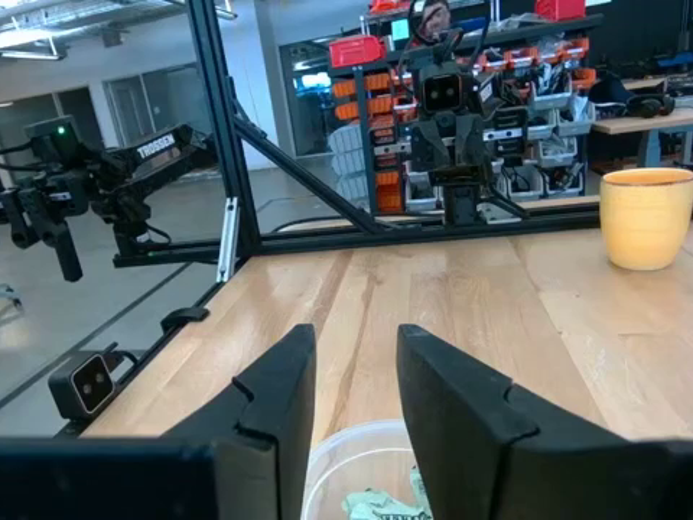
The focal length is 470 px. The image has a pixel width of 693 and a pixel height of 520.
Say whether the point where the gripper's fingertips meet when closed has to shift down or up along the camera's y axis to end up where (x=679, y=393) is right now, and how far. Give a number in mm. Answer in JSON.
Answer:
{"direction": "down", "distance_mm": 78}

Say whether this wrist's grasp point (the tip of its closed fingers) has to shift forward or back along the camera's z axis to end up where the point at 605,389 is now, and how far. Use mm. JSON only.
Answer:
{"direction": "forward", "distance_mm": 264}

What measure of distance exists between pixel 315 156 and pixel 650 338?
5054 millimetres

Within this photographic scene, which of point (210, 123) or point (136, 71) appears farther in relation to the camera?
point (136, 71)

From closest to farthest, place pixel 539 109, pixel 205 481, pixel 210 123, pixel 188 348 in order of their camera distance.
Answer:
pixel 205 481, pixel 188 348, pixel 210 123, pixel 539 109

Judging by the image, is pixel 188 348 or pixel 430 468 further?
pixel 188 348

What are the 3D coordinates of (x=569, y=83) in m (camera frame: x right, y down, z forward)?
(0.972, -0.777, 2.131)

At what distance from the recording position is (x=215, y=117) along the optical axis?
2.424 feet

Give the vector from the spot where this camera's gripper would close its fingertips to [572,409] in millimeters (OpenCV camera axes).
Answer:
(164, 91, 246)

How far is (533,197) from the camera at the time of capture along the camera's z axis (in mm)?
2213

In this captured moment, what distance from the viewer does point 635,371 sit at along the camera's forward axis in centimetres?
38.9

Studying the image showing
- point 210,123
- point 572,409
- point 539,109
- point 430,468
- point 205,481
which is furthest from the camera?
point 539,109

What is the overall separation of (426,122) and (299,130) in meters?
4.96

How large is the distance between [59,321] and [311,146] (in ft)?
10.78

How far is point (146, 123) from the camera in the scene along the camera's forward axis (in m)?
5.11

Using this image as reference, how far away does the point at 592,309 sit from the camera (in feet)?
1.60

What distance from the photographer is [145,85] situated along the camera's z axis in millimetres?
5015

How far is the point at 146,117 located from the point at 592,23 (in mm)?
4514

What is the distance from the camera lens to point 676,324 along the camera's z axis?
0.45m

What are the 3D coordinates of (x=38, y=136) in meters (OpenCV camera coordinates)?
(-0.486, -0.195, 0.695)

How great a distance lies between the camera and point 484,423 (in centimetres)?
6.6

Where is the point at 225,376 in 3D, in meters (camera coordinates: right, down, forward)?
(-0.121, 0.116, 0.457)

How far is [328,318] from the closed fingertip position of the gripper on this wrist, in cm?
44.4

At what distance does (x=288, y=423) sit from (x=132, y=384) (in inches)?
18.19

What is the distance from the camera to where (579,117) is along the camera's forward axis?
2.13 m

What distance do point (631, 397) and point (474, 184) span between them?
420mm
